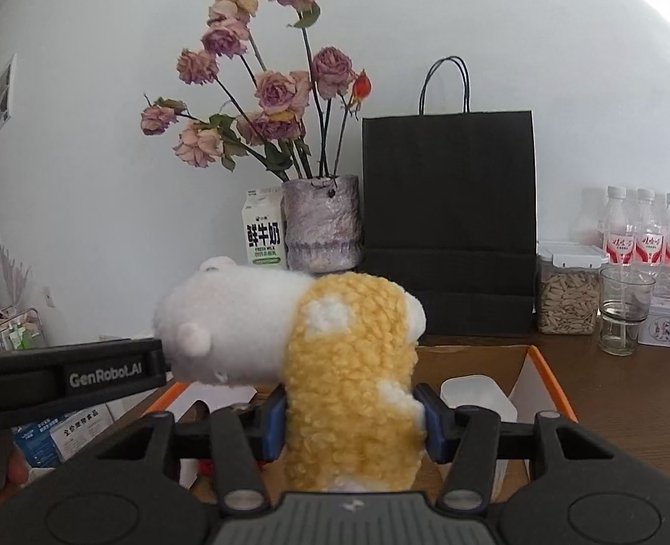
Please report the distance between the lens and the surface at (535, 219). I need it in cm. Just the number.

45.1

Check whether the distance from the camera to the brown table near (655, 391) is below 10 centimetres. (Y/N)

N.

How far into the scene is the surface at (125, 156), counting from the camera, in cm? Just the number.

86.1

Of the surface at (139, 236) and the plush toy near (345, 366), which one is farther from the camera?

surface at (139, 236)

